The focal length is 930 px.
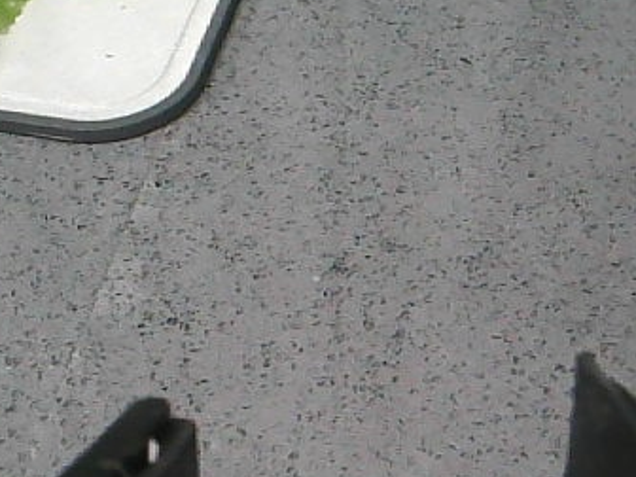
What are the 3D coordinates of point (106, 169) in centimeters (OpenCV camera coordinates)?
(-8.4, -2.8, 37.7)

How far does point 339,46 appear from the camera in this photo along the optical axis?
426 millimetres

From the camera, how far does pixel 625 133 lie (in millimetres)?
393

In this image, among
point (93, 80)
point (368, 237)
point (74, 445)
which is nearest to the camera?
point (74, 445)

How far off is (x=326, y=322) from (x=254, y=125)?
0.340ft

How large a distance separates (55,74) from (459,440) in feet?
0.753

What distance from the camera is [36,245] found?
0.352 meters

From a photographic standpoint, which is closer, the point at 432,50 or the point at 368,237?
the point at 368,237

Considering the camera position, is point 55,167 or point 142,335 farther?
point 55,167

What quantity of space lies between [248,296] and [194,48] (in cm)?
13.2

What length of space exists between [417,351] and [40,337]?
0.425ft

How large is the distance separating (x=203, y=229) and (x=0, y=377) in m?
0.088

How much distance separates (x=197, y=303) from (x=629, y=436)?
252mm

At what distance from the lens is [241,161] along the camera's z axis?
380 mm

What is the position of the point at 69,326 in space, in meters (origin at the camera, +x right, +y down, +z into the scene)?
(-0.086, 0.030, 0.330)

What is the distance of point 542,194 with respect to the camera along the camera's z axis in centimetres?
37.0

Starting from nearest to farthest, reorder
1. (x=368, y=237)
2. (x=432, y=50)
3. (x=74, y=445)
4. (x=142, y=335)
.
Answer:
(x=74, y=445)
(x=142, y=335)
(x=368, y=237)
(x=432, y=50)

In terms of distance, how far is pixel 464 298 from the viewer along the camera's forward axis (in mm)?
338

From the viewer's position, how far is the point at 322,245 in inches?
13.90

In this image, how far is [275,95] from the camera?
1.328 feet

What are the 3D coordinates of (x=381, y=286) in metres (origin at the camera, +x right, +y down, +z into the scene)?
(0.023, 0.018, 0.341)

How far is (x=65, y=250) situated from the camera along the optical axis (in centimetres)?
35.0
